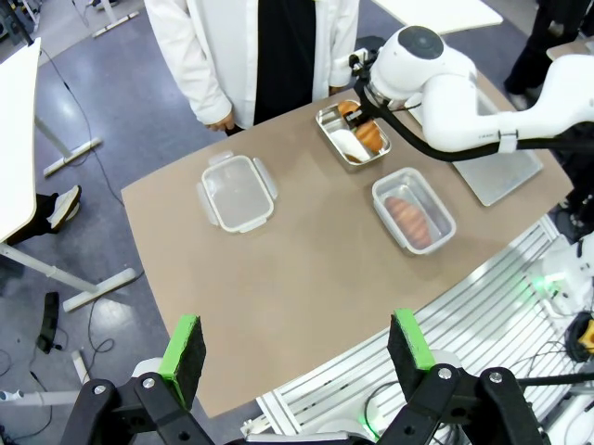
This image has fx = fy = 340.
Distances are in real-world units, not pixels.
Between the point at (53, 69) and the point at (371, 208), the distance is 324.0 cm.
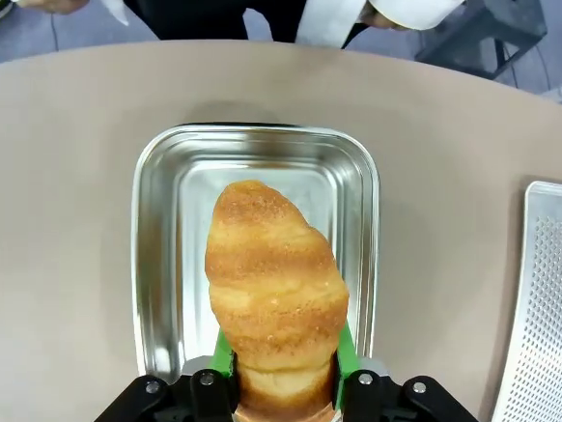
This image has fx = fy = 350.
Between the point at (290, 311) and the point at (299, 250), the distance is 1.9 cm.
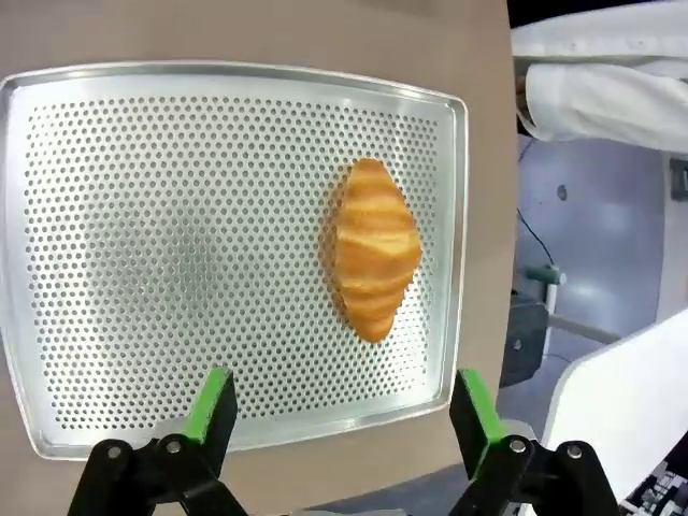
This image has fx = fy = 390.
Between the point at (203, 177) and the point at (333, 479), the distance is 30.9 cm.
